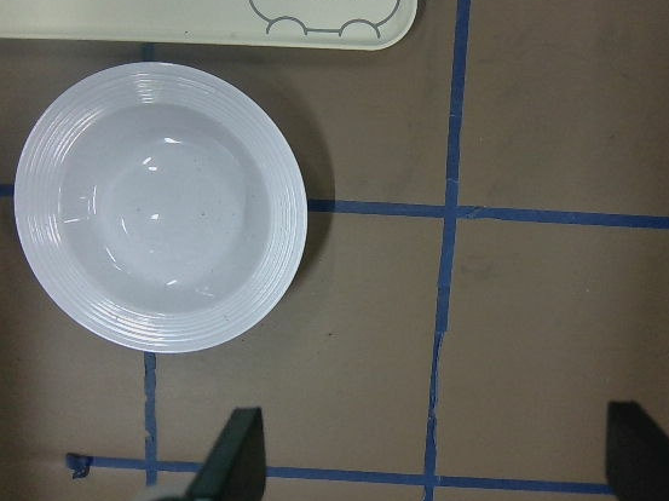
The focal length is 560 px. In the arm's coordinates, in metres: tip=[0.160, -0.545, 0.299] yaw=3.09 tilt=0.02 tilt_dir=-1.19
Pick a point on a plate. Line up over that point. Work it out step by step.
Plate: pixel (160, 201)
Going straight down, the gripper lands at: (408, 250)
Offset right in the picture ~ -0.199 m
Offset up in the picture ~ 0.046 m
Picture right, in the arm's axes = (cos(yaw), sin(yaw)) = (cos(3.09), sin(3.09)) = (-0.999, 0.052)
Picture up, in the arm's axes = (-sin(yaw), cos(yaw)) = (-0.052, -0.999)
Move = offset right * picture right + offset up * picture up = -0.199 * (-0.999, 0.052) + 0.046 * (-0.052, -0.999) = (0.196, -0.056) m
Target = tip + move = (0.160, -0.545) + (0.196, -0.056) = (0.356, -0.601) m
Length of the move = sqrt(0.196**2 + (-0.056)**2) = 0.204 m
Lined up before moving (within 0.02 m)? 0.204 >= 0.02, so no
